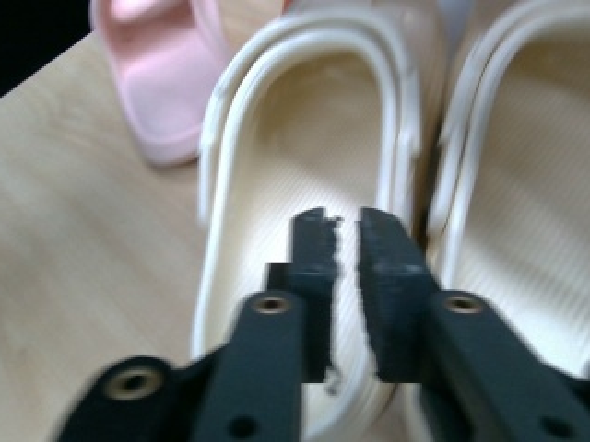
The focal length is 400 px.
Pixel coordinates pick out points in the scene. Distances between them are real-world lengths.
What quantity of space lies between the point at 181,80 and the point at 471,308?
0.884 ft

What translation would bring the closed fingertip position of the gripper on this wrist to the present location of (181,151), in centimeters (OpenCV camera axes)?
(-8.6, -5.1, 15.1)

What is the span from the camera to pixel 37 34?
457 mm

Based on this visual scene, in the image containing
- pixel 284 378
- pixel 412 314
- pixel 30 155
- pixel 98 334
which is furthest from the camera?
pixel 30 155

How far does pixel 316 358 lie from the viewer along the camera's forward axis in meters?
0.08

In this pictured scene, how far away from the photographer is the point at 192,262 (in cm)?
24.2

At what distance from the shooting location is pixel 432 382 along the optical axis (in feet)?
0.23

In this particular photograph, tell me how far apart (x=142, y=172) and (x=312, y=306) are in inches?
9.63

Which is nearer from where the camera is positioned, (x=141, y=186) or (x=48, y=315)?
(x=48, y=315)

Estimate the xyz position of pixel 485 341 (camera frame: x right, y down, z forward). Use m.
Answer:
(0.030, 0.019, 0.061)

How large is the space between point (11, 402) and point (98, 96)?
246mm

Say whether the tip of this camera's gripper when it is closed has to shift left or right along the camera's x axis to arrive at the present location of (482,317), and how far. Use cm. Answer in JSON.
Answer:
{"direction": "right", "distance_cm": 1.9}

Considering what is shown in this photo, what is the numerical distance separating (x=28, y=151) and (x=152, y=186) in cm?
13.7

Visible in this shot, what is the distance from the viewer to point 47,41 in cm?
46.4

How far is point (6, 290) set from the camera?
0.27 metres

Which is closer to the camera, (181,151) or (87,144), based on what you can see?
(181,151)

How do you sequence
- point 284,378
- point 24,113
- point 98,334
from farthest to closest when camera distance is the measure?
point 24,113, point 98,334, point 284,378

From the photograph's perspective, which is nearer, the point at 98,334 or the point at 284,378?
the point at 284,378

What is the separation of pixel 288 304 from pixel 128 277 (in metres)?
0.20

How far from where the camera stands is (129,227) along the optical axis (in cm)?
26.8

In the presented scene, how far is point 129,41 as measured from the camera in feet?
1.07

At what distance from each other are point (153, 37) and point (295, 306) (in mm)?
329

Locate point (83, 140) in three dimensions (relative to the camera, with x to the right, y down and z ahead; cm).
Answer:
(-16.9, -6.5, 32.8)

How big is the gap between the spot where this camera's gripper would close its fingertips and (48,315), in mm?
218

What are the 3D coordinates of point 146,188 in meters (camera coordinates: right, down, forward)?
(-0.103, -0.022, 0.282)

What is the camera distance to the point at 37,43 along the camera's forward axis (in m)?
0.46

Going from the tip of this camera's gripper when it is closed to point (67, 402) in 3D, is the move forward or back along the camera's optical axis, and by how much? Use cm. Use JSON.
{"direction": "forward", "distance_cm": 10.4}
